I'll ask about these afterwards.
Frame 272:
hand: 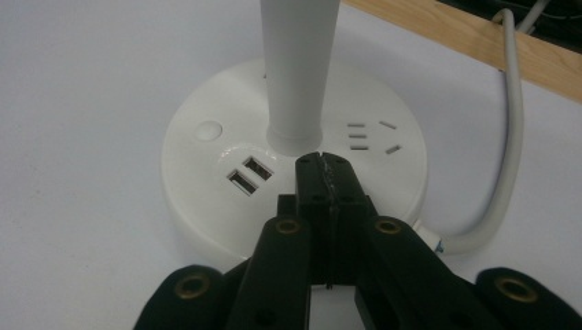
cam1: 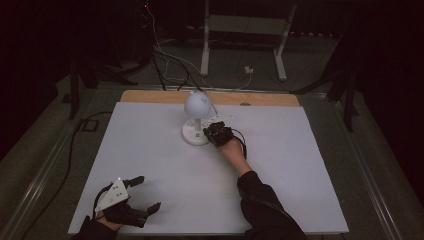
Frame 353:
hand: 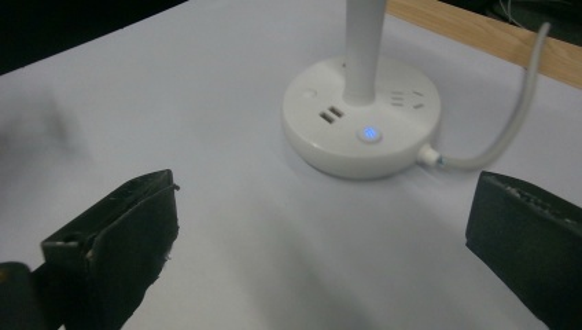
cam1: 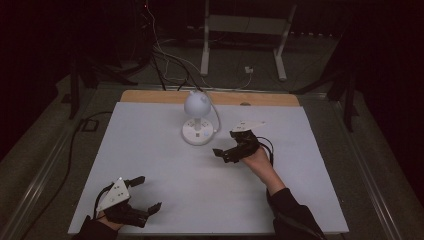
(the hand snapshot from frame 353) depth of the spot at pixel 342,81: 0.24 meters
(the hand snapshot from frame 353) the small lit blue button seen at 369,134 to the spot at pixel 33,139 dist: 0.31 meters
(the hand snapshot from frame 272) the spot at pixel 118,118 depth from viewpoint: 0.18 meters
